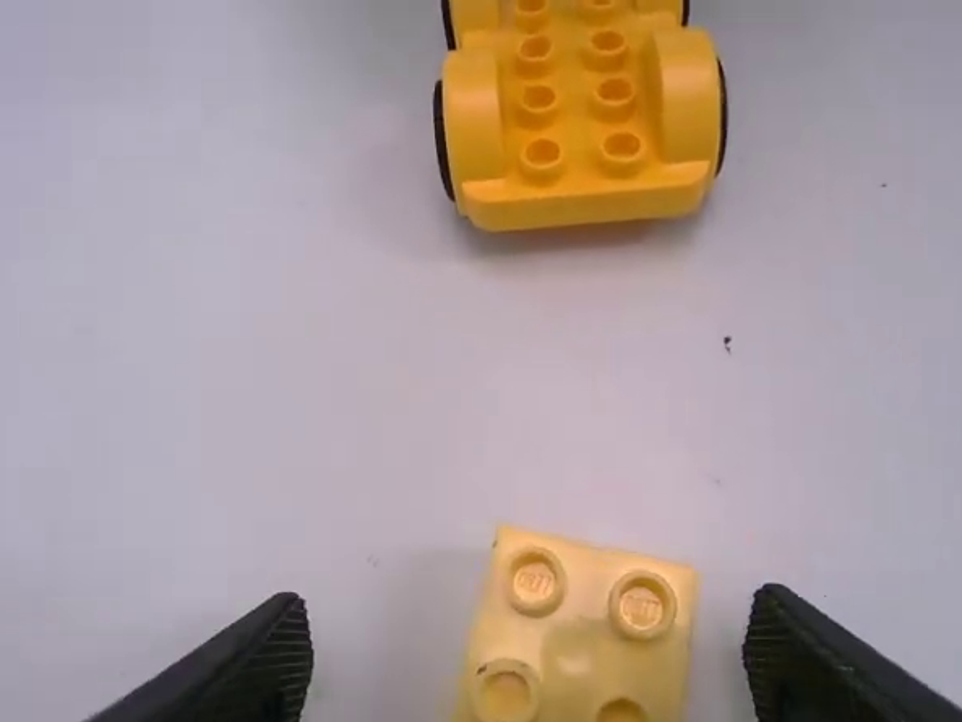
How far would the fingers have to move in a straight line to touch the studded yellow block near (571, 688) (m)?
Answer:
roughly 0.011 metres
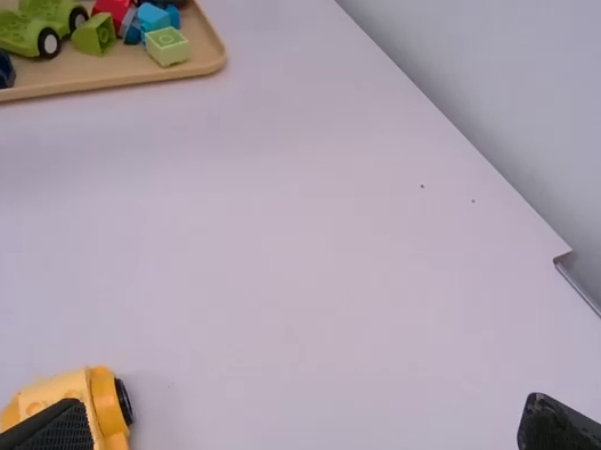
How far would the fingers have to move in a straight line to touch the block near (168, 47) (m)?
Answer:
roughly 0.443 metres
